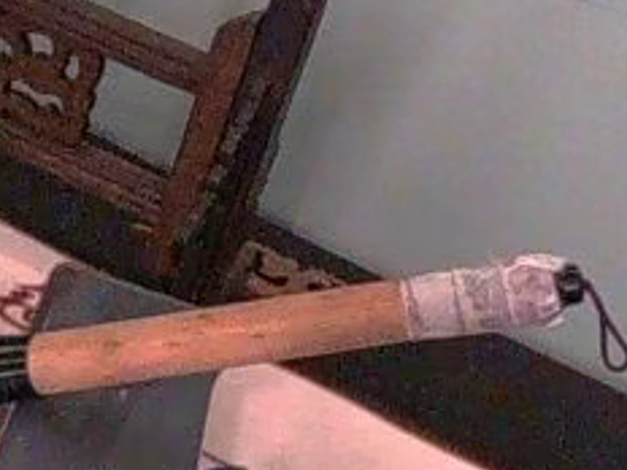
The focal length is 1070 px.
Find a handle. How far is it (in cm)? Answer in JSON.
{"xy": [509, 295], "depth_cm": 21.3}
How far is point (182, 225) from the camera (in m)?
0.32
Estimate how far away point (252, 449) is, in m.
0.34
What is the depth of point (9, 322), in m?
0.34
